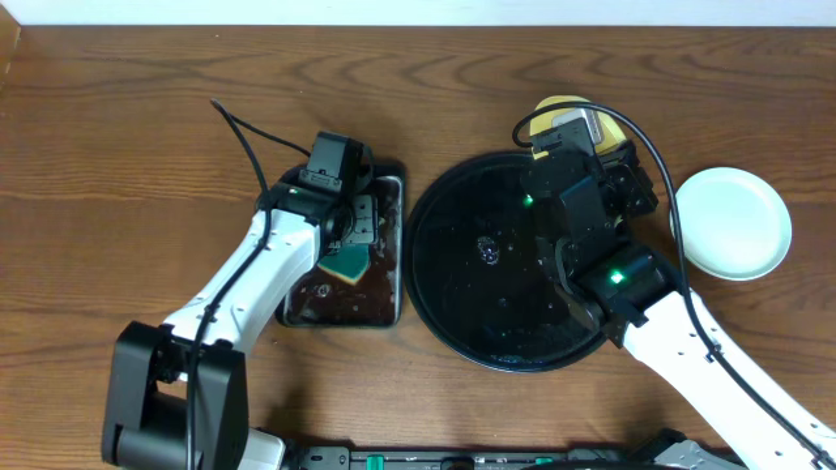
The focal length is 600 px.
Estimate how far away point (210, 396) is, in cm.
42.7
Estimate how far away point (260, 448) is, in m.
0.63
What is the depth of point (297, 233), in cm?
56.5
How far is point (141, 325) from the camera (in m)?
0.45
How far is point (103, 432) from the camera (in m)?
0.45
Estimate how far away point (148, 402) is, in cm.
46.2
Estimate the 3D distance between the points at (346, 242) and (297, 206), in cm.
19.4
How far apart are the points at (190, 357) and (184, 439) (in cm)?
6.0
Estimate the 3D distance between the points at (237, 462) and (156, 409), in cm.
8.0
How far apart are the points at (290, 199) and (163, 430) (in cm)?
25.0
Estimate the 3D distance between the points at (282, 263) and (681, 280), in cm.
34.5
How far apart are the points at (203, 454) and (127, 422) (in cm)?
6.2
